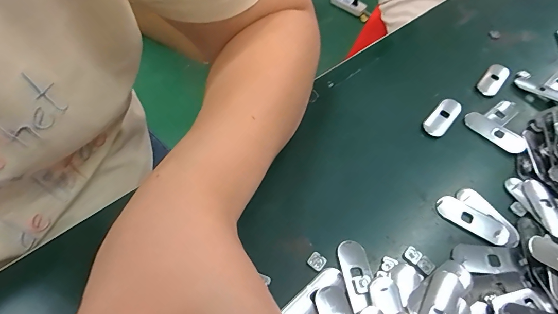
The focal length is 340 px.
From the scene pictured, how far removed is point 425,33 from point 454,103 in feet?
0.34

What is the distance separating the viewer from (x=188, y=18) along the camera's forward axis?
0.777 ft

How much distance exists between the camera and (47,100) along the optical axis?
193mm

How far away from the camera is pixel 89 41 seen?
0.650ft

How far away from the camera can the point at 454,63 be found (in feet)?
1.12

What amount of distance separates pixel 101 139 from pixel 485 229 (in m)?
0.31

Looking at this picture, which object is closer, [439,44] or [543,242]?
[543,242]

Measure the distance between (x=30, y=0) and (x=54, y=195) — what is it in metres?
0.15

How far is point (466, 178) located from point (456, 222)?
1.63 inches

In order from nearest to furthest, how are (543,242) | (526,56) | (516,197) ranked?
1. (543,242)
2. (516,197)
3. (526,56)

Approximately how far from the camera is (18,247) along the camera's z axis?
0.24m

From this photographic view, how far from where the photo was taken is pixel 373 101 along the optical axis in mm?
304

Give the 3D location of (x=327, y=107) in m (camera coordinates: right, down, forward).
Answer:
(0.043, -0.044, 0.299)

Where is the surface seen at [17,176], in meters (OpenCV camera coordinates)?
(-0.160, 0.012, 0.205)

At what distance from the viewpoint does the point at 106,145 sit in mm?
285

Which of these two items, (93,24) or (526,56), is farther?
(526,56)

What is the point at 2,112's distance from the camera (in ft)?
0.57

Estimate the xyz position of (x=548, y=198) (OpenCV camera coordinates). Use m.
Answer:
(0.206, 0.032, 0.256)

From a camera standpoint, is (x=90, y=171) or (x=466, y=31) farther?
(x=466, y=31)

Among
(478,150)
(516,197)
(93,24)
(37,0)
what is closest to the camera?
(37,0)

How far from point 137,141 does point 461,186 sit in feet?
0.99

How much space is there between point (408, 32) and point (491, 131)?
13.7 cm

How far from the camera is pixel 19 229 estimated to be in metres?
0.24
